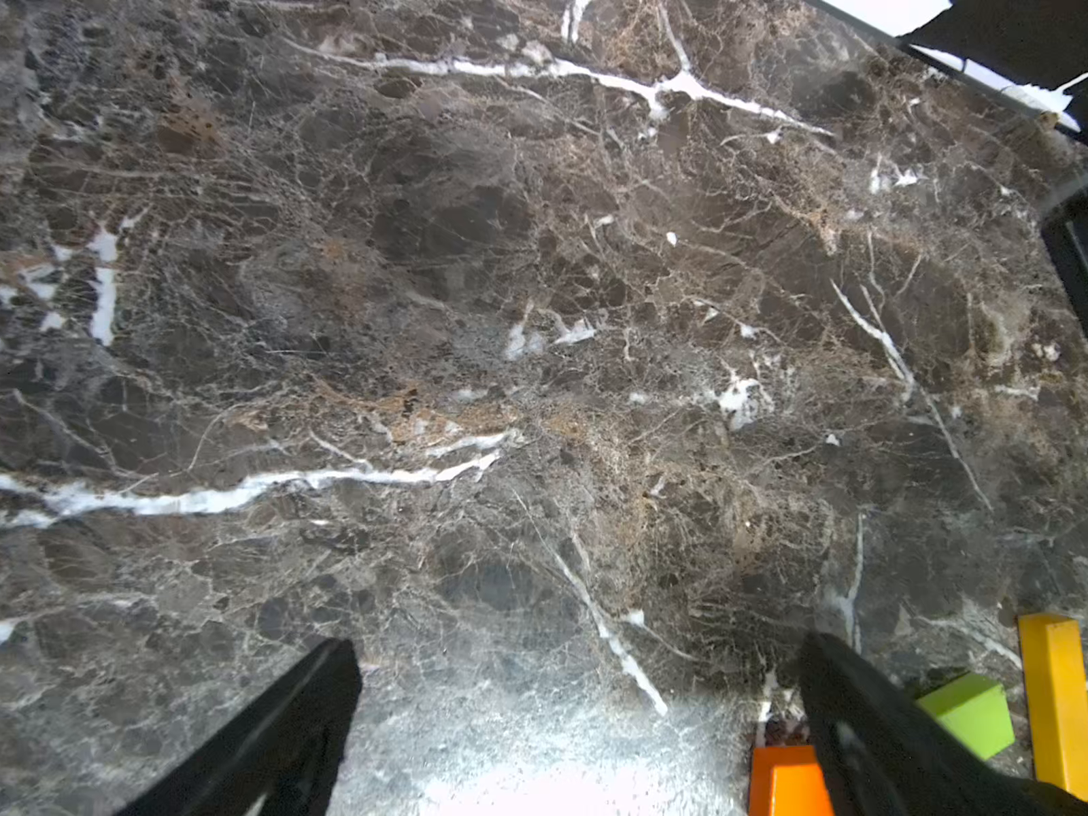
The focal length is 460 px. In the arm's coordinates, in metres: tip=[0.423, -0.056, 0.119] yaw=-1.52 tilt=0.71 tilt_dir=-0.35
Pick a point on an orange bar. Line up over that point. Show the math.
Orange bar: pixel (1047, 633)
Going straight down, the gripper lands at: (495, 568)
Offset right in the image ≈ 0.318 m
Offset up in the image ≈ -0.051 m
Image right, in the arm's axes = (cos(yaw), sin(yaw)) = (cos(-1.52), sin(-1.52)) = (0.051, -0.999)
Image up, in the arm's axes = (-sin(yaw), cos(yaw)) = (0.999, 0.051)
Move = offset right · image right + offset up · image up = 0.318 · (0.051, -0.999) + (-0.051) · (0.999, 0.051) = (-0.035, -0.320) m
New position = tip + move = (0.423, -0.056) + (-0.035, -0.320) = (0.388, -0.376) m
Length of the move = √((-0.035)² + (-0.320)²) = 0.322 m
Lined up before moving (within 0.02 m)? 0.322 ≥ 0.02, so no
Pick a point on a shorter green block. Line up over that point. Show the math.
Shorter green block: pixel (970, 706)
Going straight down, the gripper lands at: (495, 568)
Offset right in the image ≈ 0.247 m
Offset up in the image ≈ -0.078 m
Image right, in the arm's axes = (cos(yaw), sin(yaw)) = (cos(-1.52), sin(-1.52)) = (0.051, -0.999)
Image up, in the arm's axes = (-sin(yaw), cos(yaw)) = (0.999, 0.051)
Move = offset right · image right + offset up · image up = 0.247 · (0.051, -0.999) + (-0.078) · (0.999, 0.051) = (-0.065, -0.251) m
New position = tip + move = (0.423, -0.056) + (-0.065, -0.251) = (0.358, -0.307) m
Length of the move = √((-0.065)² + (-0.251)²) = 0.259 m
Lined up before moving (within 0.02 m)? 0.259 ≥ 0.02, so no
